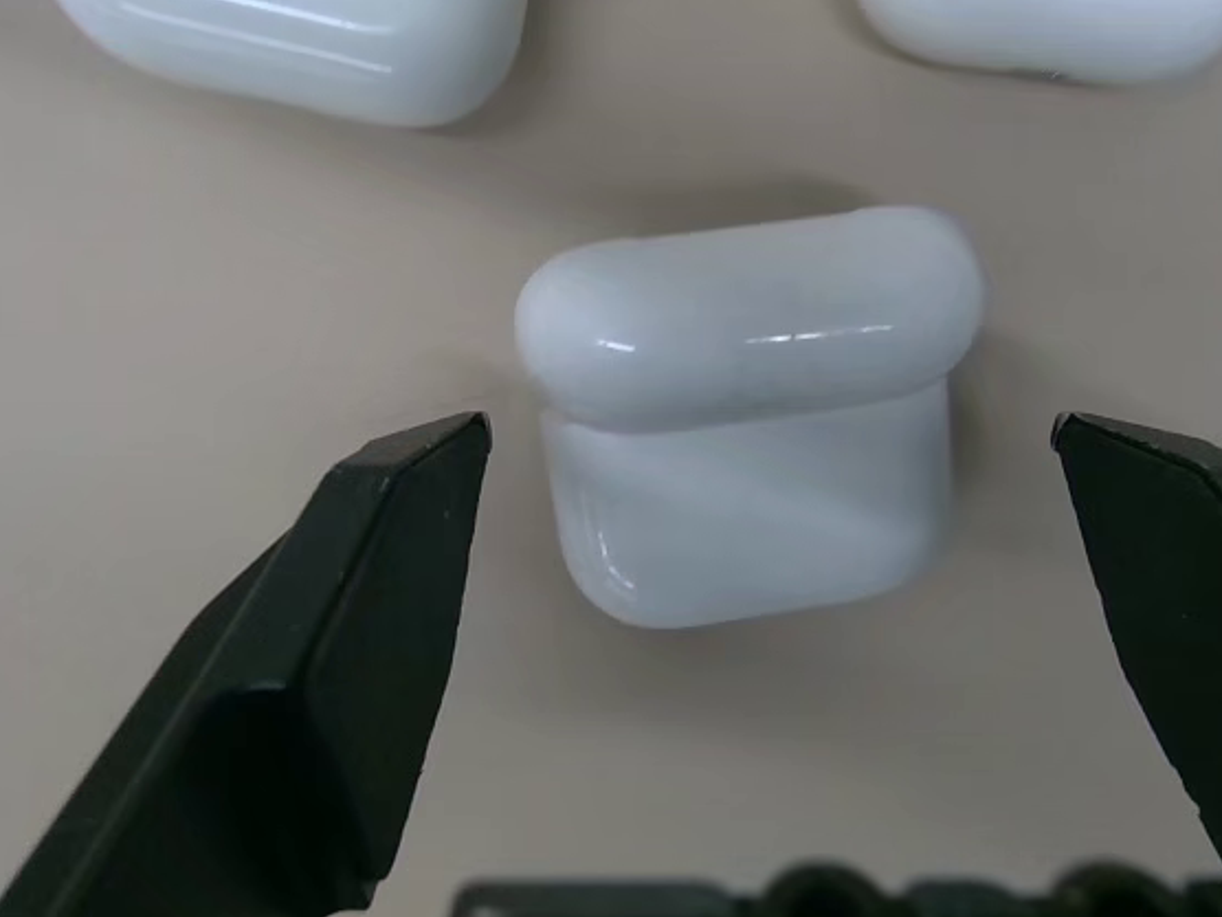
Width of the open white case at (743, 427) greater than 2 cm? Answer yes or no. yes
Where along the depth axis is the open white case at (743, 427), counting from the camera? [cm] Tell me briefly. Roughly 10.0 cm from the viewpoint.
